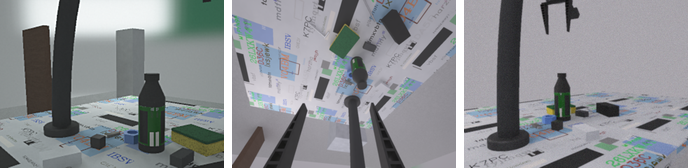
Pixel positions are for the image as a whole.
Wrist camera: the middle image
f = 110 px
Out of the sponge at (344, 41) and the USB stick at (349, 83), which one is the farther away?
The USB stick
How far is the nut at (349, 75) from me, looking through this camera, in cm?
46.5 cm
Give me the range from the camera to the bottle at (359, 72). Measure in cm.
33.5 cm
What is the distance between the camera and the hex key at (318, 31), in cm?
35.8 cm
From this vantage point, how far off is the surface at (450, 46), in cm?
40.2 cm
